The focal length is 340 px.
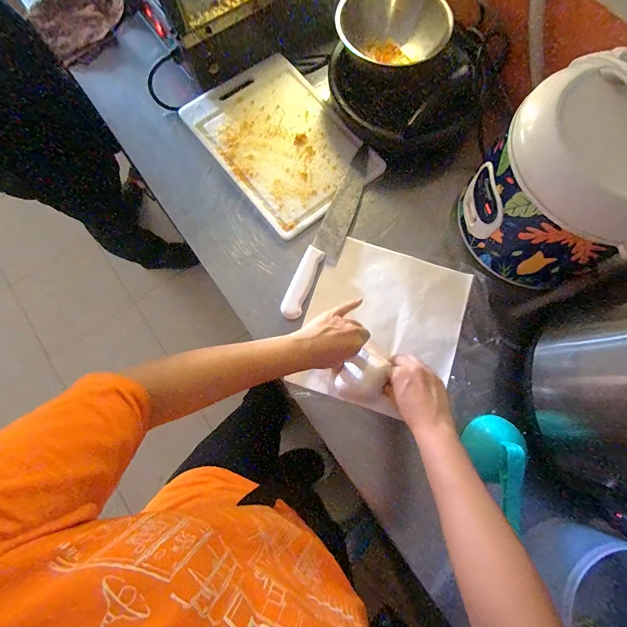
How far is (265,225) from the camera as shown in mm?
607

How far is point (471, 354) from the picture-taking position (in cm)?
54.9

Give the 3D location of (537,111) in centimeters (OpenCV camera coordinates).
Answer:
(28.1, -25.3, 42.5)

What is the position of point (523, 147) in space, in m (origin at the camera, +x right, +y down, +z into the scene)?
(0.262, -0.208, 0.423)

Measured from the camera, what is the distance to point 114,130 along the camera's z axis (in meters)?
0.647

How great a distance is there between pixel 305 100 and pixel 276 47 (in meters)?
0.125

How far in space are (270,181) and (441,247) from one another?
1.092 ft

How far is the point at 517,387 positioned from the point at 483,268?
0.196 m

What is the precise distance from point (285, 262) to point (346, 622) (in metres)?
0.479

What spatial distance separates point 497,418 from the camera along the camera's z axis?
534 mm

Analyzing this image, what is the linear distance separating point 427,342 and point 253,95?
0.568 meters

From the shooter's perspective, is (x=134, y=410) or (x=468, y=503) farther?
(x=468, y=503)

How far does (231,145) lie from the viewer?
2.080 feet

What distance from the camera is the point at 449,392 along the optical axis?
54.0 cm

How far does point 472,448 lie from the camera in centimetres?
50.5

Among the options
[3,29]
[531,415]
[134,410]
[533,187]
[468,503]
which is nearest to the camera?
[134,410]

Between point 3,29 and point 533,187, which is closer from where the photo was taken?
point 533,187

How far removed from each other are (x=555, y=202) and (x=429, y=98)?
0.323m

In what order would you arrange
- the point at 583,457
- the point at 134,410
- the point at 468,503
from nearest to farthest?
the point at 134,410
the point at 468,503
the point at 583,457

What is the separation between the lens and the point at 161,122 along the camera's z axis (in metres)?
0.660

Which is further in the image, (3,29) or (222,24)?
(3,29)

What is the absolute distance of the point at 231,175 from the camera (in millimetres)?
621

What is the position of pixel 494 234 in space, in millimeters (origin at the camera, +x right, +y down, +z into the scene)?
(266, -117, 499)
